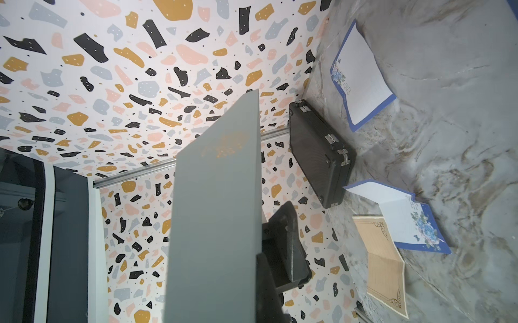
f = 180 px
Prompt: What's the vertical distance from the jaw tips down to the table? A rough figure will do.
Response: Around 0.28 m

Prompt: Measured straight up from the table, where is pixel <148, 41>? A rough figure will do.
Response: Around 0.40 m

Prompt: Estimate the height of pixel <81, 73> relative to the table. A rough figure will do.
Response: Around 0.56 m

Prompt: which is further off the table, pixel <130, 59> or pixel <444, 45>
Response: Pixel <130, 59>

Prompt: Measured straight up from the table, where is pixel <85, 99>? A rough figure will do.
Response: Around 0.61 m

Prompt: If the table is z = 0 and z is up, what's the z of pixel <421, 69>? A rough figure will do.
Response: Around 0.00 m

